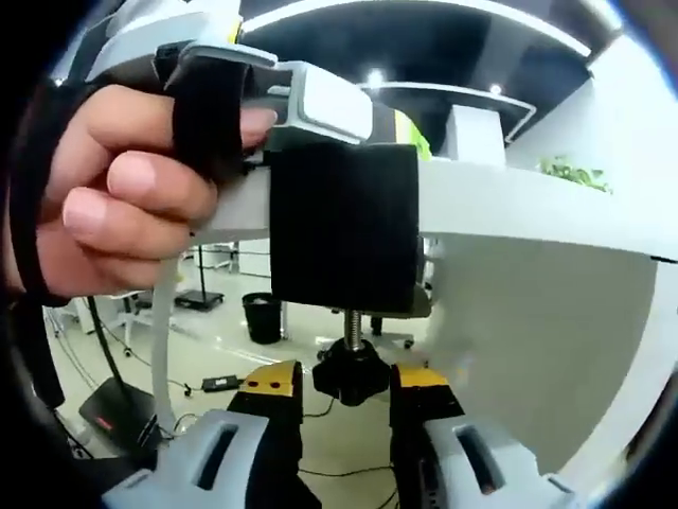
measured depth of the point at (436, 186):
6.4 centimetres
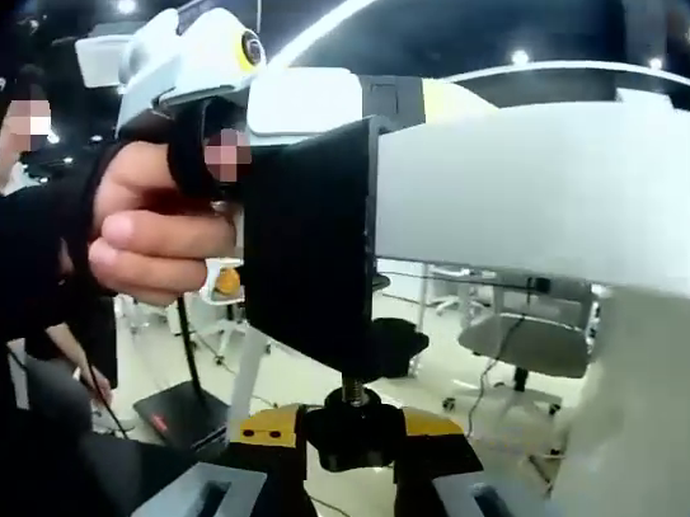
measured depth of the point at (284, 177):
6.5 centimetres
